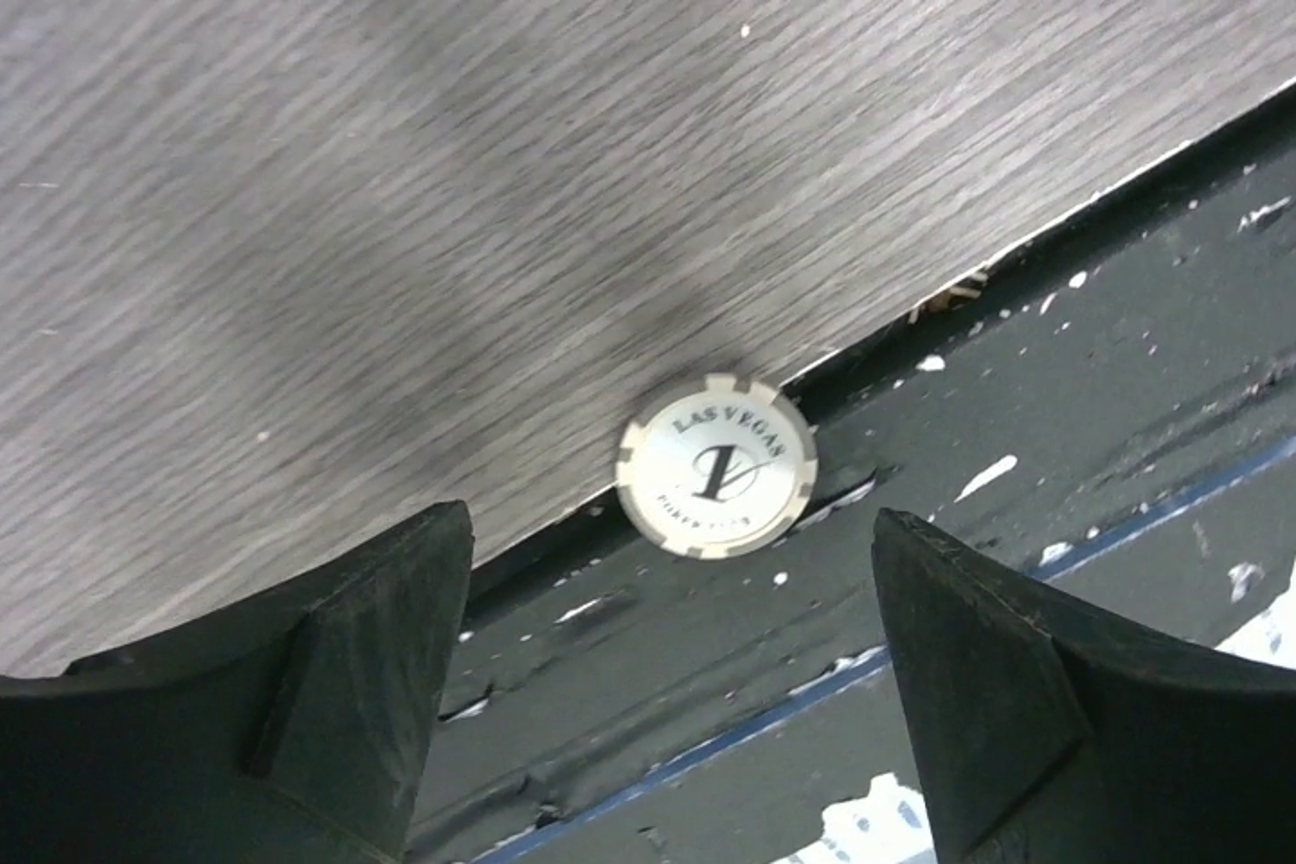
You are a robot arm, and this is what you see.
<question>Does a 60 mm opening suffice to grasp the white chip located at 717,450 across its width?</question>
<answer>Yes.</answer>
<question>From where this photo was taken, how far away is the white chip located at 717,450?</question>
<answer>Approximately 153 mm.</answer>
